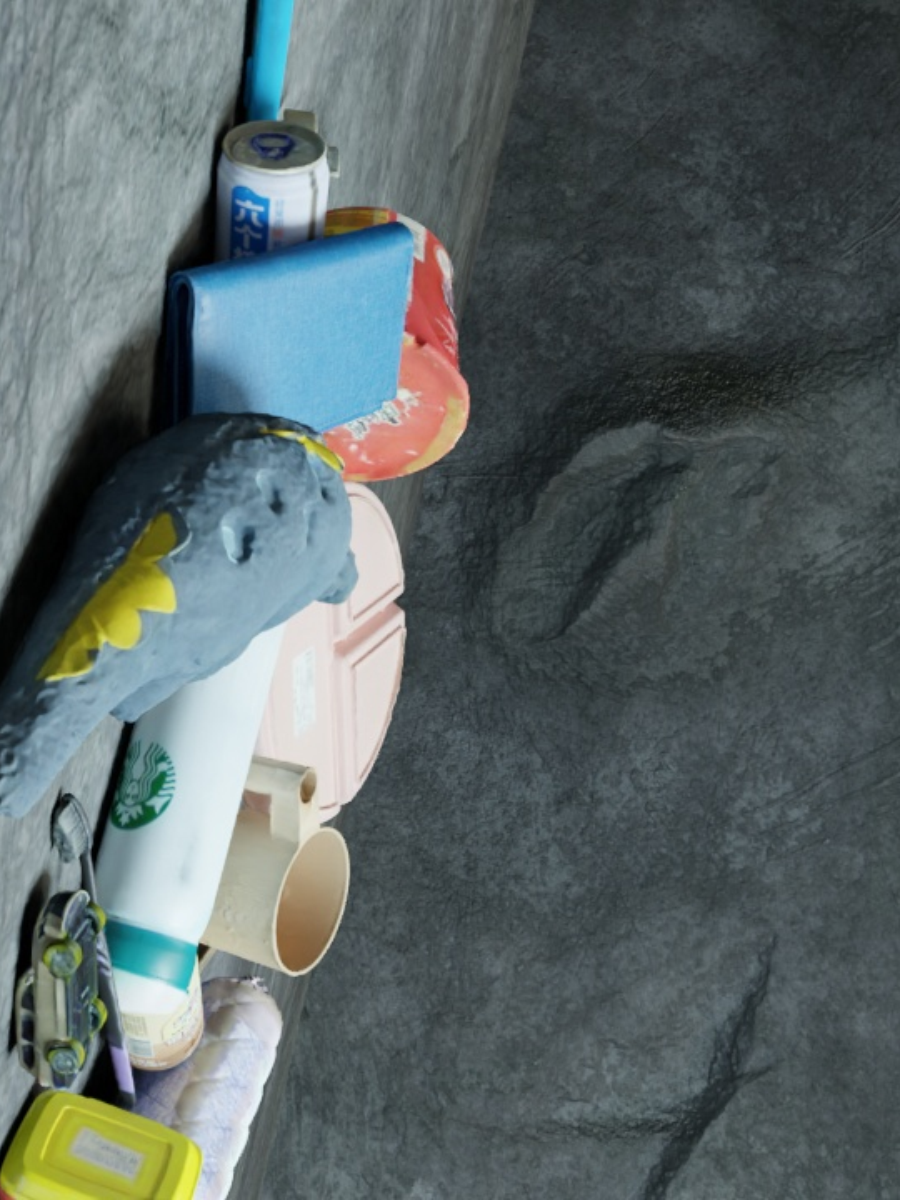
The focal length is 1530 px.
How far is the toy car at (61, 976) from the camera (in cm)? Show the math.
Edges: (65, 890), (58, 1088)
True span across the view ≈ 8.9 cm
Span in the image = √((65 − 58)² + (1088 − 890)²) = 198 px
Distance = focal length × true span ÷ span in the image = 1530 × 8.9 ÷ 198 = 68.8 cm
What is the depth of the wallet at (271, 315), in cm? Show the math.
Edges: (164, 326), (405, 326)
True span across the view ≈ 11.5 cm
Span in the image = 405 − 164 = 241 px
Distance = focal length × true span ÷ span in the image = 1530 × 11.5 ÷ 241 = 73.0 cm
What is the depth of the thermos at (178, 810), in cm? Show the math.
Edges: (259, 634), (165, 995)
True span across the view ≈ 19.4 cm
Span in the image = √((259 − 165)² + (995 − 634)²) = 373 px
Distance = focal length × true span ÷ span in the image = 1530 × 19.4 ÷ 373 = 79.6 cm
